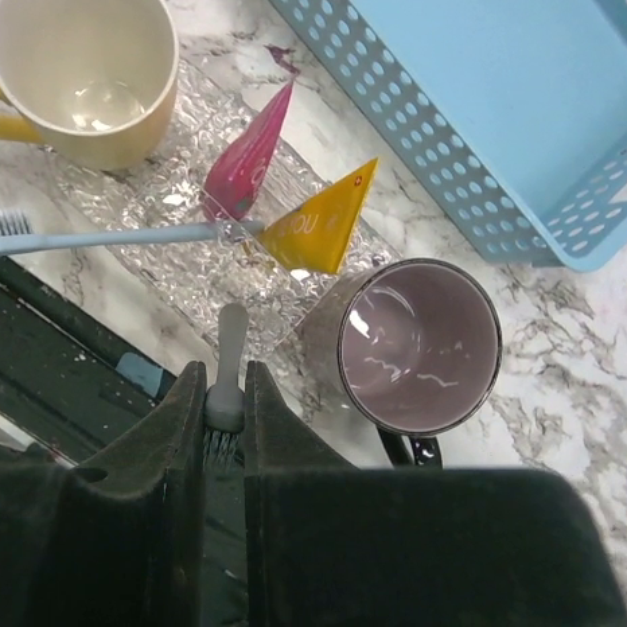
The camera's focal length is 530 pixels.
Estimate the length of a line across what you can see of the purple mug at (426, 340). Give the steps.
Actual size: about 9.0 cm
Opposite edges: (352, 404), (485, 290)
Size in pixels = sqrt((485 - 352)^2 + (404 - 290)^2) = 175 px
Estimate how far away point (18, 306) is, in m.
0.324
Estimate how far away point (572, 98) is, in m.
0.373
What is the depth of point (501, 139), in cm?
36.4
